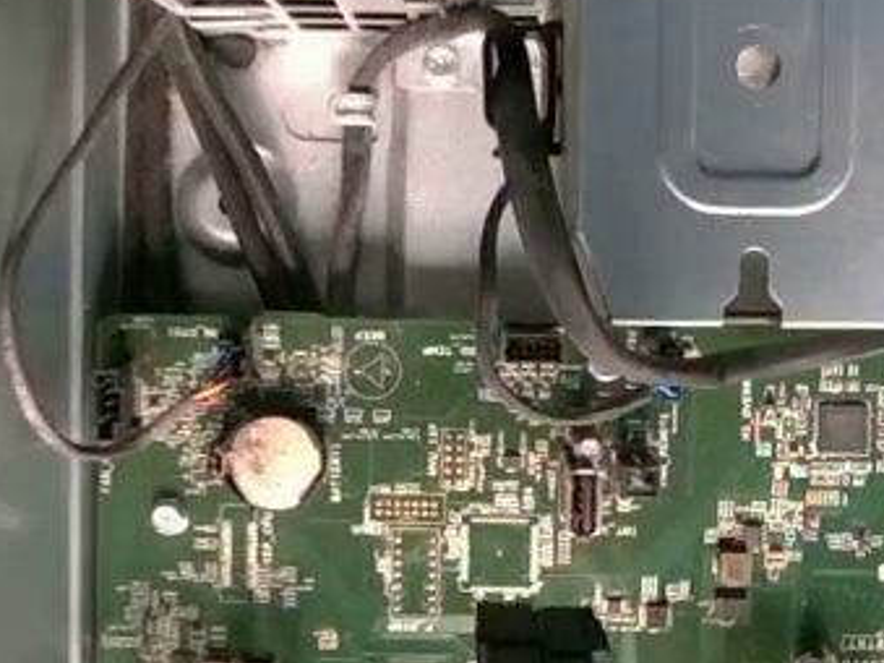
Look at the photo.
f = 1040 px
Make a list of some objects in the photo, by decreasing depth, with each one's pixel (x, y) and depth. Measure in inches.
- black cable: [149, 277], 9.4 in
- black cable: [355, 168], 9.3 in
- black cable: [267, 233], 9.2 in

